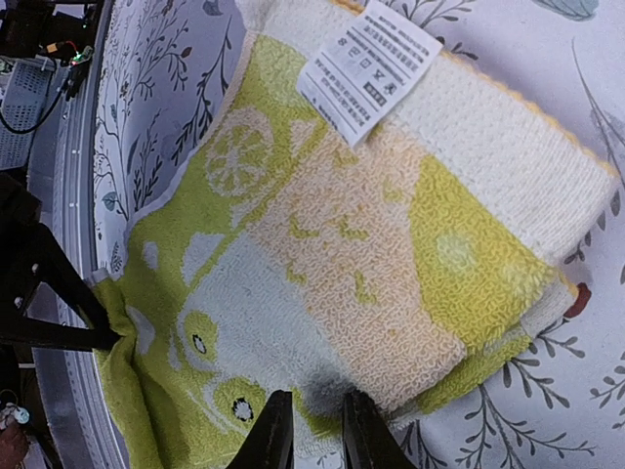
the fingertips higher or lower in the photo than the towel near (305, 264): Lower.
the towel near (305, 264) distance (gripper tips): 1.7in.
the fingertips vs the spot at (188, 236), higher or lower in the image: Lower.
